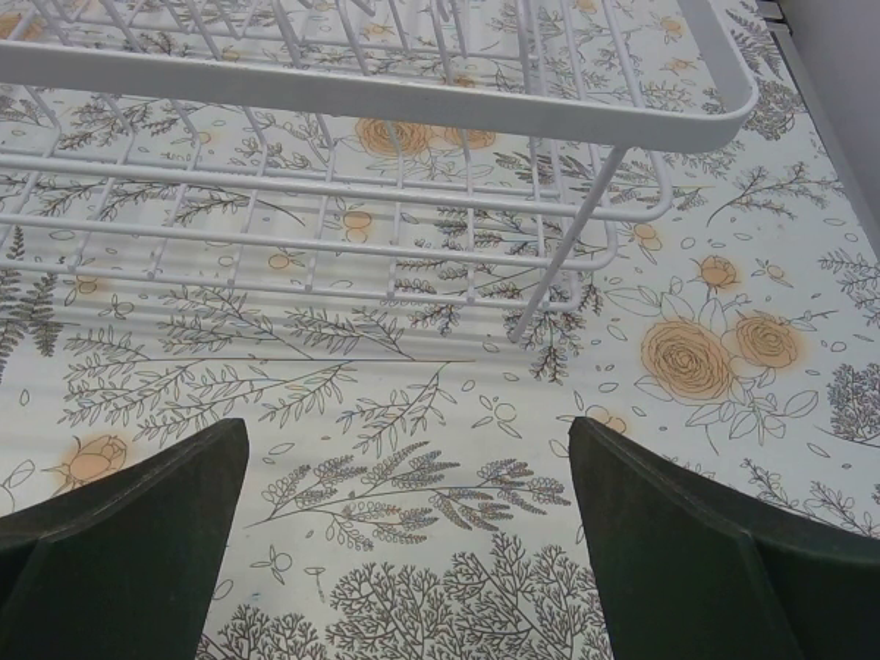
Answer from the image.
- From what you can see on screen, is the rack located at (474, 69) up or down from the flowery cloth located at (405, 556)?
= up
- Would the gripper's fingertips pass the rack located at (474, 69) on a forward move of 560 mm?
= Yes.
- Suppose the flowery cloth located at (405, 556) doesn't move. Would the rack located at (474, 69) have to travel farther from the camera or closer to the camera to reach it?
= closer
- If the robot's other arm moved the rack located at (474, 69) into line with this gripper, toward which side of the image would it move it?
= left
